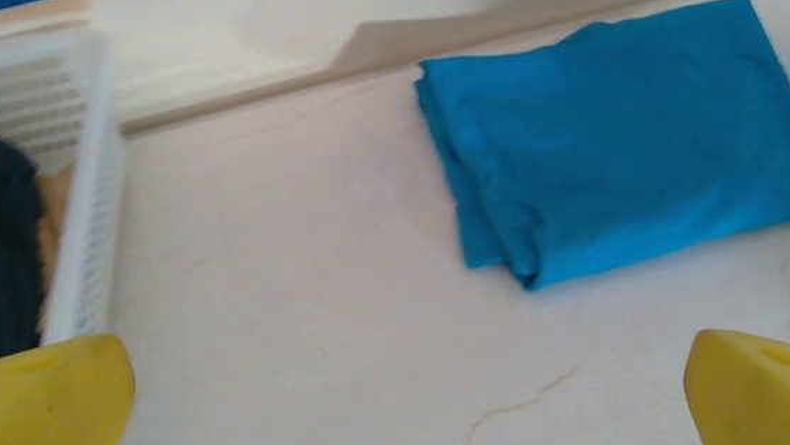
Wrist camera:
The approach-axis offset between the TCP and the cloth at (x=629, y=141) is 29.7 centimetres.
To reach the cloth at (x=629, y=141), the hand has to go right.
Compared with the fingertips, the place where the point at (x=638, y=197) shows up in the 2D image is higher.
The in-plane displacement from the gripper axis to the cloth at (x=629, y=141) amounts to 16.5 centimetres right and 9.3 centimetres down.
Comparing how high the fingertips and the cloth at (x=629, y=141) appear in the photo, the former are lower.
